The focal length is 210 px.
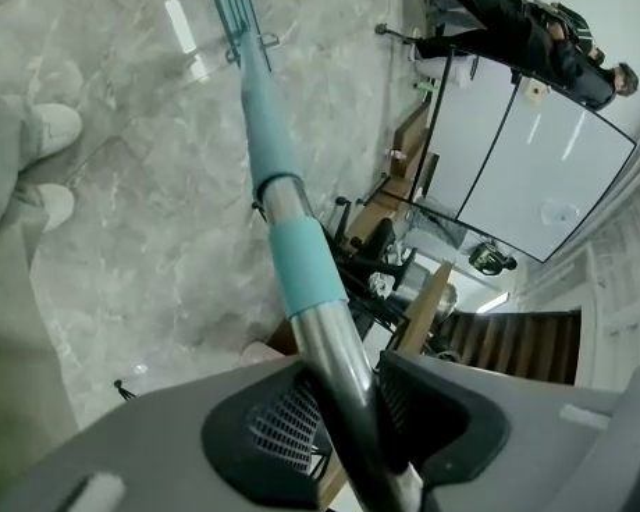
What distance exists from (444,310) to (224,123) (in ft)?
9.203

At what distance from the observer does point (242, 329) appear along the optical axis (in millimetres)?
1128

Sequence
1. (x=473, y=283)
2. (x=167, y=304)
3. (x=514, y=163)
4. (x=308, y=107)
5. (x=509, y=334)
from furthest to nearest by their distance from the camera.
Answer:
(x=473, y=283) → (x=509, y=334) → (x=514, y=163) → (x=308, y=107) → (x=167, y=304)

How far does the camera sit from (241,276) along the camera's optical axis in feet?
3.102

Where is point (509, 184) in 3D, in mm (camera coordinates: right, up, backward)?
(1290, 505, -1052)

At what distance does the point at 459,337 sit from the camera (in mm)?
2733

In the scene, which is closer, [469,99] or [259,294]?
[259,294]

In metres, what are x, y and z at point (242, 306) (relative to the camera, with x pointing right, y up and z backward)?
(-0.396, -0.257, -1.046)

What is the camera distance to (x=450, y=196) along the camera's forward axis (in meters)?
2.736

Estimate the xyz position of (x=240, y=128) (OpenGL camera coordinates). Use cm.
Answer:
(-26.4, 40.0, -60.0)

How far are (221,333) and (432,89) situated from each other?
2.576 m

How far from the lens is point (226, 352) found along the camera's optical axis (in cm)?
107.5

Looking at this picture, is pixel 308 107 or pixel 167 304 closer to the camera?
pixel 167 304

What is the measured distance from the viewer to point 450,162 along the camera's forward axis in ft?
7.834

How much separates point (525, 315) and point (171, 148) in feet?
11.379

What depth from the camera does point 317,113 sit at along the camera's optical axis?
0.836m

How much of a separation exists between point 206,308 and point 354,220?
1.315 m

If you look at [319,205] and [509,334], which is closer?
[319,205]

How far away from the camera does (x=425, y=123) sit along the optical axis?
204.0cm

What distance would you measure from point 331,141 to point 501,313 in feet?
10.183

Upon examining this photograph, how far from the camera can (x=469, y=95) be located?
1.660 meters

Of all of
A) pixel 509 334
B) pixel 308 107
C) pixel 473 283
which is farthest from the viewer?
pixel 473 283

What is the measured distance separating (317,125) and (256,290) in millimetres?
864
